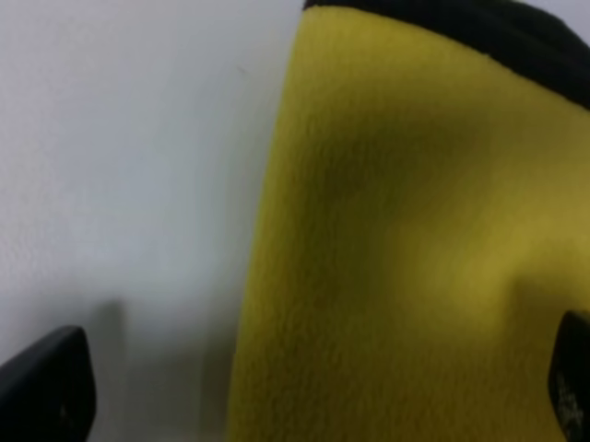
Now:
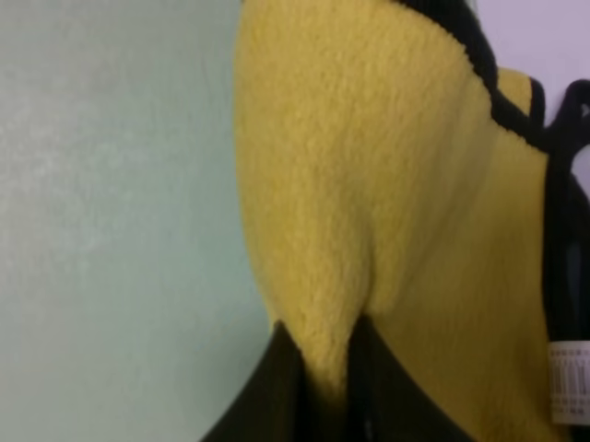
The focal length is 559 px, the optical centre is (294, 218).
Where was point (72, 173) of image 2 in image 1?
out of view
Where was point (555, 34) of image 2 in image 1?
out of view
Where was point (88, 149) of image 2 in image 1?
out of view
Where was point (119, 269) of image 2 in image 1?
out of view
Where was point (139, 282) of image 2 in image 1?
out of view
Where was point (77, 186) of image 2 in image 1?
out of view
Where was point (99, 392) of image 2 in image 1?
out of view
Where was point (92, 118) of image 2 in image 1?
out of view
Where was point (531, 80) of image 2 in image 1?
out of view
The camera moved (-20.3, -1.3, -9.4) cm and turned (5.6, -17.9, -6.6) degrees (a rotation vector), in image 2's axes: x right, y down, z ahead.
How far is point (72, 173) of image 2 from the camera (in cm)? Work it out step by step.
Match in image 1: out of view, so can't triangulate
Depth ≈ 22.0 cm
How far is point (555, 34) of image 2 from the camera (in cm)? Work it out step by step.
Match in image 1: out of view, so can't triangulate
Depth ≈ 23.8 cm
